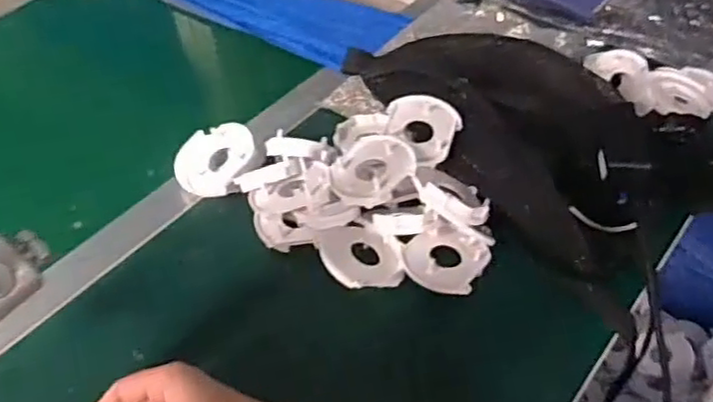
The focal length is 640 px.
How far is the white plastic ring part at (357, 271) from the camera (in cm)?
49.8
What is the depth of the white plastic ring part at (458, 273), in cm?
50.0
